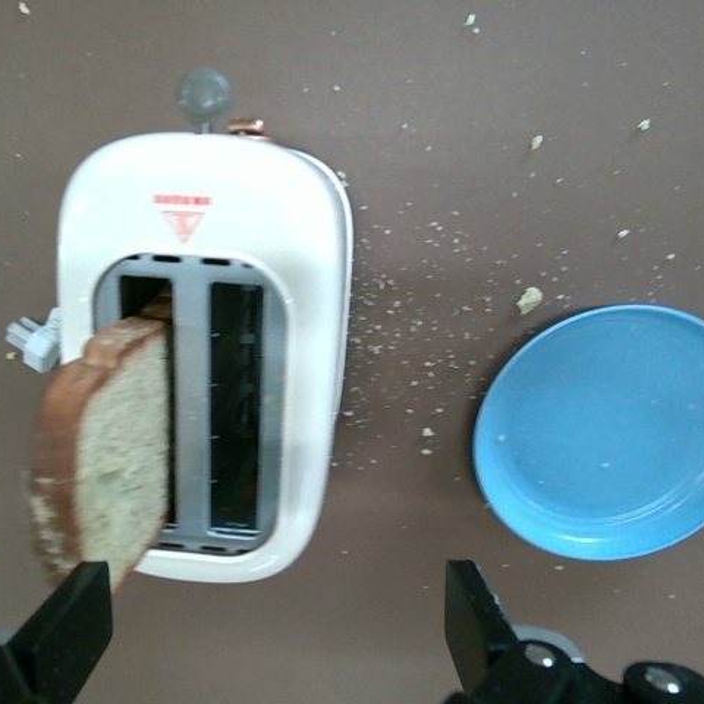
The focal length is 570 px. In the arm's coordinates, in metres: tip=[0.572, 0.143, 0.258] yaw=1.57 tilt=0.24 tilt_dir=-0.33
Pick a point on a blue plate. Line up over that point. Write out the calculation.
Blue plate: pixel (619, 433)
Where the gripper would land: (311, 420)
Offset right in the picture: about 0.216 m
Offset up in the picture: about -0.078 m
Picture right, in the arm's axes = (cos(yaw), sin(yaw)) = (cos(1.57), sin(1.57)) = (0.001, 1.000)
Picture up, in the arm's axes = (-sin(yaw), cos(yaw)) = (-1.000, 0.001)
Move = offset right * picture right + offset up * picture up = 0.216 * (0.001, 1.000) + (-0.078) * (-1.000, 0.001) = (0.078, 0.216) m
New position = tip + move = (0.572, 0.143) + (0.078, 0.216) = (0.650, 0.359) m
Distance to move = sqrt(0.078^2 + 0.216^2) = 0.230 m
Lined up already (within 0.02 m)? 0.230 >= 0.02, so no
